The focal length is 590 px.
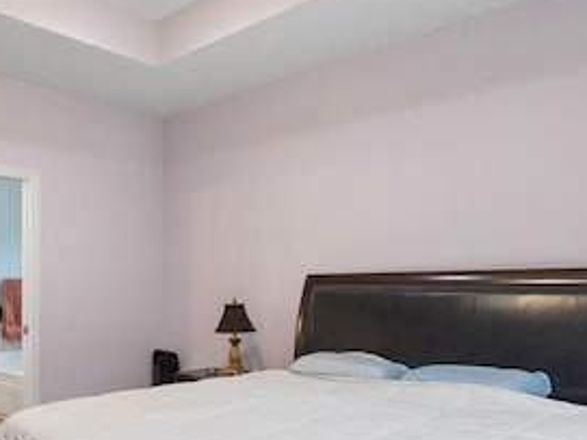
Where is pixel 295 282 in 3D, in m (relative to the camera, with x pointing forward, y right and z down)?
(4.13, -0.02, 0.44)

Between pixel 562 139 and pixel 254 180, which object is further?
pixel 254 180

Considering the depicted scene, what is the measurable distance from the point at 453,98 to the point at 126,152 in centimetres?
239

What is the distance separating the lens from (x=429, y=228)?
144 inches

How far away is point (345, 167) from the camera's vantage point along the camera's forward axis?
398 centimetres

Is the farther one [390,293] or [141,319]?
[141,319]

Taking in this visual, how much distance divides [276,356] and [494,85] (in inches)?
83.9

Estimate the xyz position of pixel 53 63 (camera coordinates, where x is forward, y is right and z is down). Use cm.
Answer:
(360, -154, -101)

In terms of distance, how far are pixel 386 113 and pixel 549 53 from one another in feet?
2.76

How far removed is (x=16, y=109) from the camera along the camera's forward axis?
3.81 m

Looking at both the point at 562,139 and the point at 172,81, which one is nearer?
the point at 562,139

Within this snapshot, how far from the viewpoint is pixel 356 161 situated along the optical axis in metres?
3.94

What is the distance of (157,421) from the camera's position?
201 cm

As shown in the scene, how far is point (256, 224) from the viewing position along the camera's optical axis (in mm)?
4335

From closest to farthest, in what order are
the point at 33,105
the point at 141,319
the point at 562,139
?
the point at 562,139, the point at 33,105, the point at 141,319

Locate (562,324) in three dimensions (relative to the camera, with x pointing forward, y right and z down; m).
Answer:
(3.06, 1.17, 0.50)

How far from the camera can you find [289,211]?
4.19 metres

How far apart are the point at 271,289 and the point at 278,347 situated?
1.38 ft

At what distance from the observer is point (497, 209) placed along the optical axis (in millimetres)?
3468

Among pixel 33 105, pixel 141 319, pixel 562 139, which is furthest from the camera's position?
pixel 141 319

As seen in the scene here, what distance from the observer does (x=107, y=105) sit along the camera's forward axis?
14.7ft

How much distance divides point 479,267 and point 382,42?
1432 mm

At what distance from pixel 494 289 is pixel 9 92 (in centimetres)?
320
